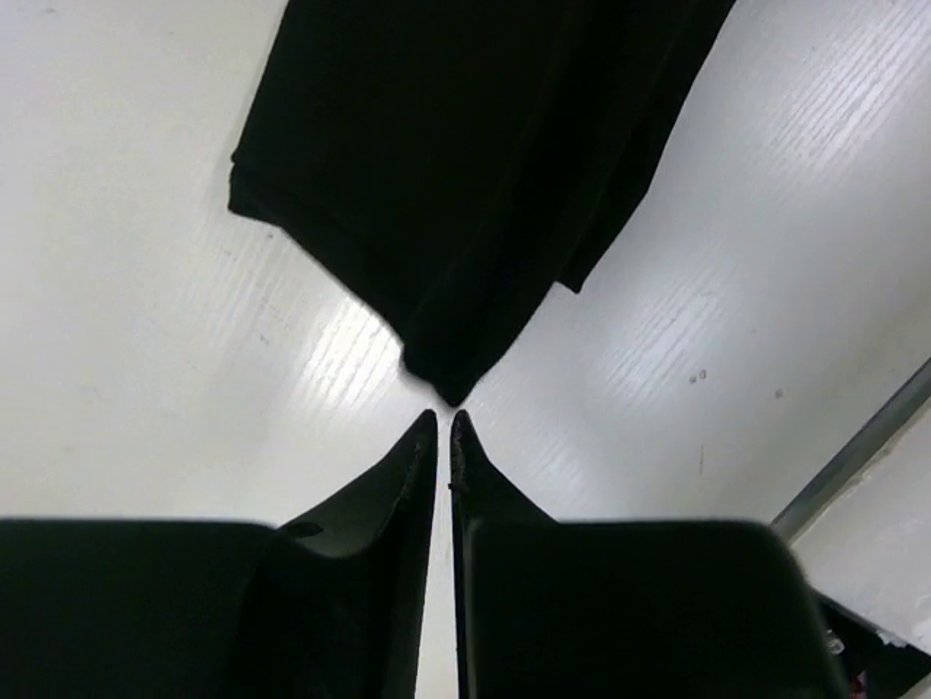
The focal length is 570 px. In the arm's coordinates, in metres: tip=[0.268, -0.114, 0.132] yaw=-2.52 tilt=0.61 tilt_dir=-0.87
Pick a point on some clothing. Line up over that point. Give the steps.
Clothing: at (457, 153)
Where the gripper would land: (467, 322)
Gap right in the image ≈ -0.005 m
Gap up in the image ≈ 0.072 m
Image right, in the arm's axes = (cos(yaw), sin(yaw)) = (cos(-2.52), sin(-2.52)) = (-0.813, -0.582)
Image up, in the arm's axes = (-sin(yaw), cos(yaw)) = (0.582, -0.813)
Move = gap right × image right + gap up × image up = -0.005 × (-0.813, -0.582) + 0.072 × (0.582, -0.813) = (0.046, -0.056) m
New position = tip + move = (0.268, -0.114) + (0.046, -0.056) = (0.314, -0.170) m
Length of the move = √(0.046² + (-0.056)²) = 0.072 m
Lined up to begin with (within 0.02 m)? 0.072 ≥ 0.02, so no
